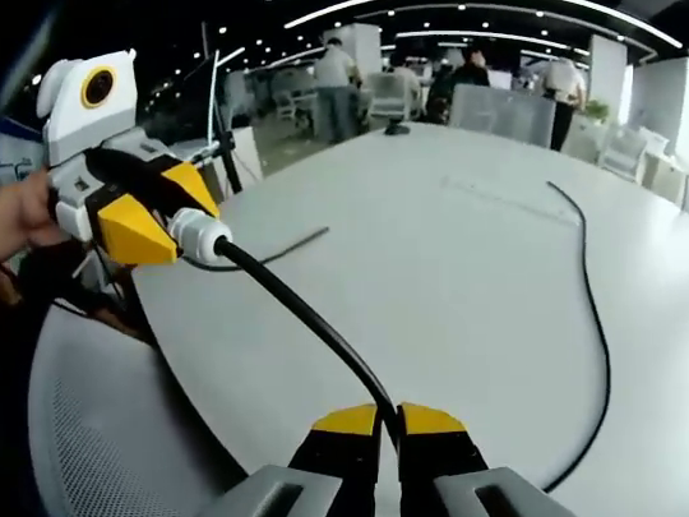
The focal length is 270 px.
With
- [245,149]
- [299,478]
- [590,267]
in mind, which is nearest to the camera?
[299,478]

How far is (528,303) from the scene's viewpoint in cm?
25.9

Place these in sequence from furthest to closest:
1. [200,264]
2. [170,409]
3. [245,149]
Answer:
[245,149], [200,264], [170,409]

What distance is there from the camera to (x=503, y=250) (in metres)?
0.339

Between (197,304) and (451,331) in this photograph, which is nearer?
(451,331)

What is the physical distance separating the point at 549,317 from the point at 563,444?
0.498 ft

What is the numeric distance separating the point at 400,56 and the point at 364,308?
3.603 meters

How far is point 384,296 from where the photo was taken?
308 millimetres

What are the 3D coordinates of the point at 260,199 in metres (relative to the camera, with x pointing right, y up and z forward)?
(-0.194, 0.135, 0.593)

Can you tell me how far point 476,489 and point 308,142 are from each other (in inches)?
172.89

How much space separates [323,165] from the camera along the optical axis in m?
0.720

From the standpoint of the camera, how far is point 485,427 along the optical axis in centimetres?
16.9

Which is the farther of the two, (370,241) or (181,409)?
(370,241)

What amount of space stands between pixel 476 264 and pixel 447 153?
19.76 inches

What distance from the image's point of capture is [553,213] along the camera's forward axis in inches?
15.77

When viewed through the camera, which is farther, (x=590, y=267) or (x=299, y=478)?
(x=590, y=267)

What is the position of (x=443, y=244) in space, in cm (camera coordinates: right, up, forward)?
(14.1, 2.1, 36.9)

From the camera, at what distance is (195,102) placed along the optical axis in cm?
54.8

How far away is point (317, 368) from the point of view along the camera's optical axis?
9.75 inches

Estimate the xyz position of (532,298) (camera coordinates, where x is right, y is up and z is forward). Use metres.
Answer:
(0.223, -0.045, 0.263)

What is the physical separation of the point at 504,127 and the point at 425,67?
112.93 inches

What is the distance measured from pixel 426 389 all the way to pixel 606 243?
43.6 cm

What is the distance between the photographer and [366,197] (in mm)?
520
